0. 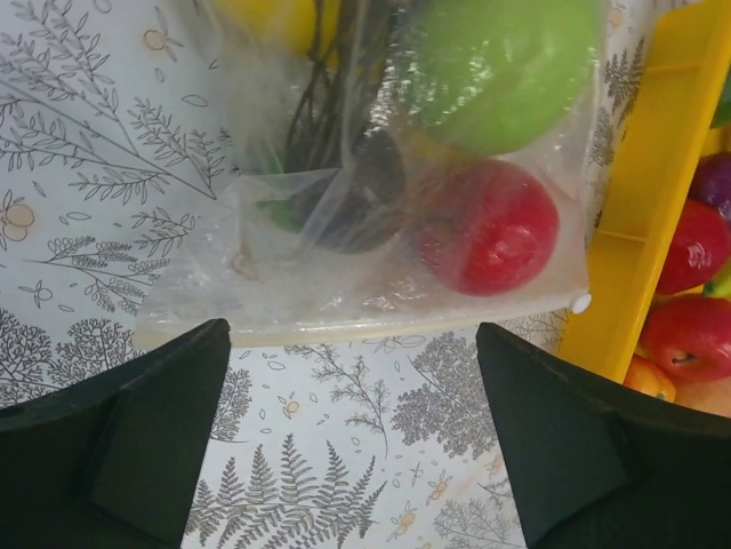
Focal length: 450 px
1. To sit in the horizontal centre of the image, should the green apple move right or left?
Left.
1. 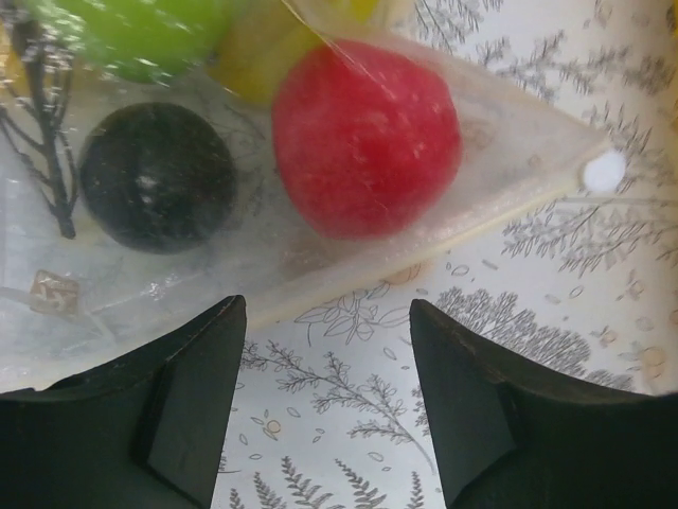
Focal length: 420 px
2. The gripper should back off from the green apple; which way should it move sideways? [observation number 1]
Right.
